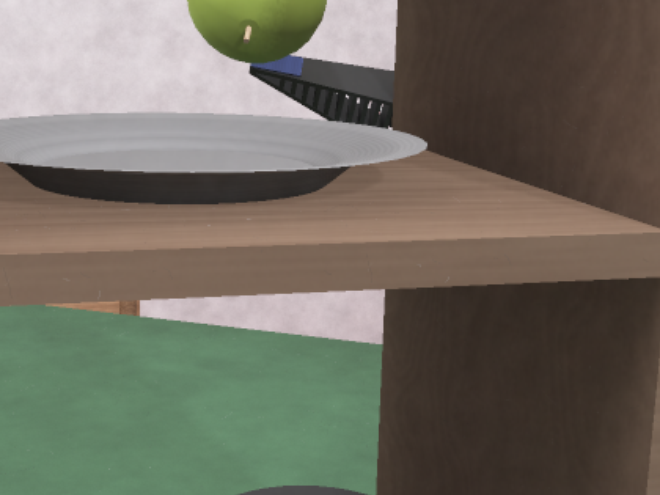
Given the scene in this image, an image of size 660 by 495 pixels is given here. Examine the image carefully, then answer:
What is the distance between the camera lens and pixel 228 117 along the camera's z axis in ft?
1.51

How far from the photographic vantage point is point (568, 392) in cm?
38.2

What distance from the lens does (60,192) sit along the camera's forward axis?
1.164 ft

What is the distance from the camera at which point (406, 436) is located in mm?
517

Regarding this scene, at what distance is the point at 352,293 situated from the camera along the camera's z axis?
292.2 cm

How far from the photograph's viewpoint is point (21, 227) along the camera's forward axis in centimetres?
30.6

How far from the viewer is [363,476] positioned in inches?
28.95

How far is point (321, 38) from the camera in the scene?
2.76 meters

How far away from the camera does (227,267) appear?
29.1cm
